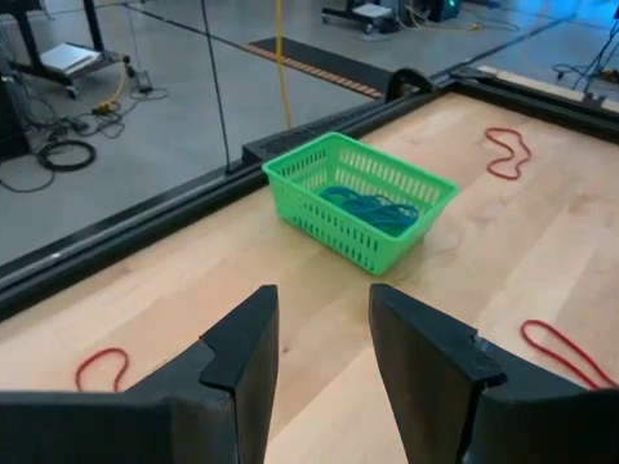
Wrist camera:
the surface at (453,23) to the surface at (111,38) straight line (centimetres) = 339
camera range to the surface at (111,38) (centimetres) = 350
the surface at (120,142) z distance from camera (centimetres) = 215
